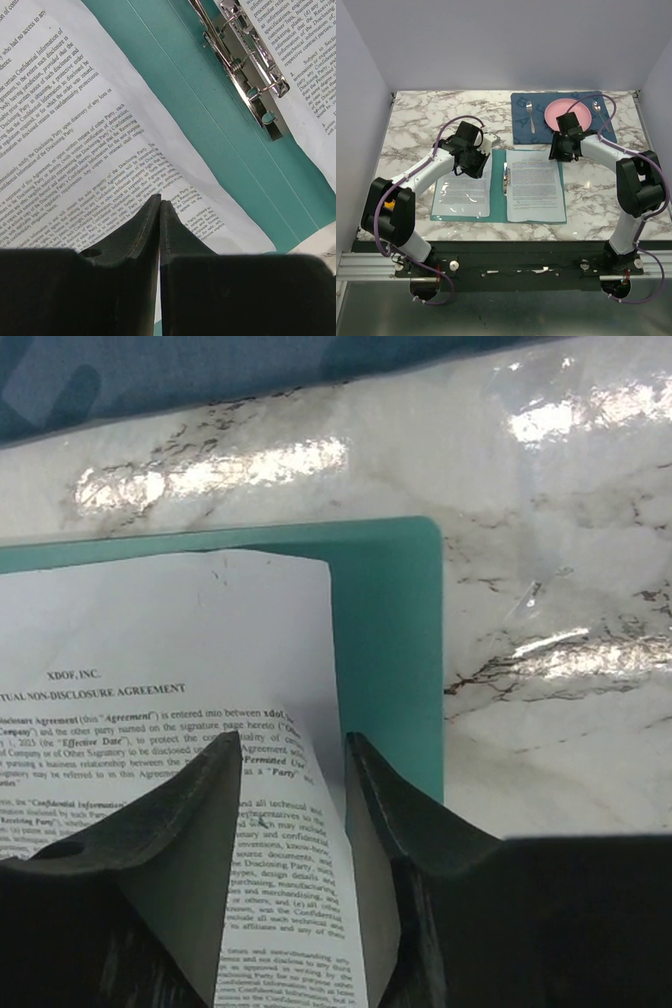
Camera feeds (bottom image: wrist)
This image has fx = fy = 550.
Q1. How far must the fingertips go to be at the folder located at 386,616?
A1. 47 mm, roughly.

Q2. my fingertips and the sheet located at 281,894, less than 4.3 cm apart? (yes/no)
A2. no

